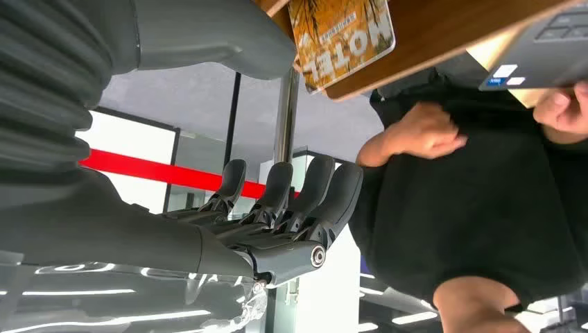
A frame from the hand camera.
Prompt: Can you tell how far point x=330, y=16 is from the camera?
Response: Looks like 0.118 m.

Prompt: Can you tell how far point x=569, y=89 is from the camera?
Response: Looks like 0.310 m.

